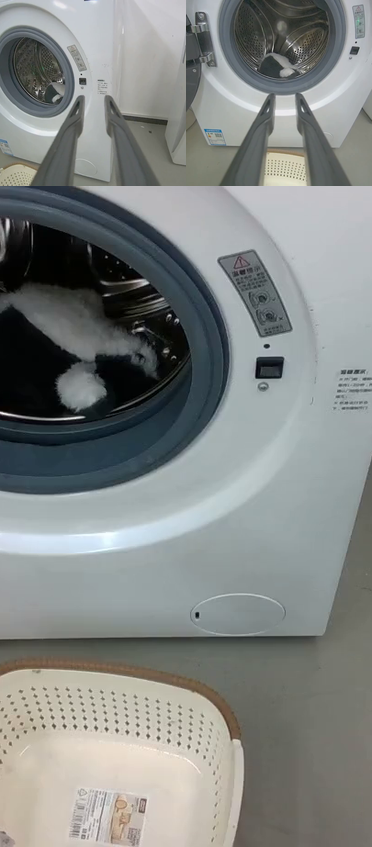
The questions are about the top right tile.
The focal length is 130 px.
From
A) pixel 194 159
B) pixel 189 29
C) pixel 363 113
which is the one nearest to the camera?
pixel 189 29

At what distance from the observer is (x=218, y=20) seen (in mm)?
319

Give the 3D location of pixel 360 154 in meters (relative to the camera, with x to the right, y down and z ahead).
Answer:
(0.400, 0.305, 0.595)

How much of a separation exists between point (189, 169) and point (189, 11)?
0.573m

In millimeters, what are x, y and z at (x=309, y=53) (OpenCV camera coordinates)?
(181, -236, 738)

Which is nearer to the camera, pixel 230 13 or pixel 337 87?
pixel 230 13

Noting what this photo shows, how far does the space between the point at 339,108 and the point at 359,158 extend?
1.106 ft

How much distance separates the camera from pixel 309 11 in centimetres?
60.8

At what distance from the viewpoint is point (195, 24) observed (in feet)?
1.039

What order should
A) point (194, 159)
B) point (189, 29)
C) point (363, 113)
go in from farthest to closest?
1. point (363, 113)
2. point (194, 159)
3. point (189, 29)

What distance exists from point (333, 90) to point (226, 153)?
21.02 inches

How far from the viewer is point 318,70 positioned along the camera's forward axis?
0.404m

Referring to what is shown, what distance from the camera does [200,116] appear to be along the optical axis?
1.580 ft

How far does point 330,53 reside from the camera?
36.2cm

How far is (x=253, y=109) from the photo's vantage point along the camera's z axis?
1.510 feet

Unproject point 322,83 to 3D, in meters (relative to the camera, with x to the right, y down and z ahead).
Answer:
(0.144, -0.031, 0.413)

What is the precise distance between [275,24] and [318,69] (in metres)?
0.401

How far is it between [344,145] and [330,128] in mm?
225

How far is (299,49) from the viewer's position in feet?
2.389

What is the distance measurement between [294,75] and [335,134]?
30.9cm

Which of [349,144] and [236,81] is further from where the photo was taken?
[349,144]

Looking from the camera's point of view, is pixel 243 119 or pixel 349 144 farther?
pixel 349 144

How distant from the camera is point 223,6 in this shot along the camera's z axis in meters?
0.300
